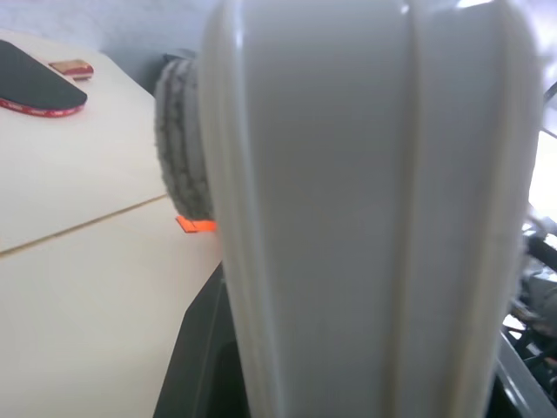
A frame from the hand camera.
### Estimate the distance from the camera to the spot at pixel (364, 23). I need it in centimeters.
About 5.3 centimeters from the camera.

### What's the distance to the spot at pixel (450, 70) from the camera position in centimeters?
Depth: 5.2 centimeters.

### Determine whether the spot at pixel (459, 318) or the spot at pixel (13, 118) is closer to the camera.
The spot at pixel (459, 318) is in front.

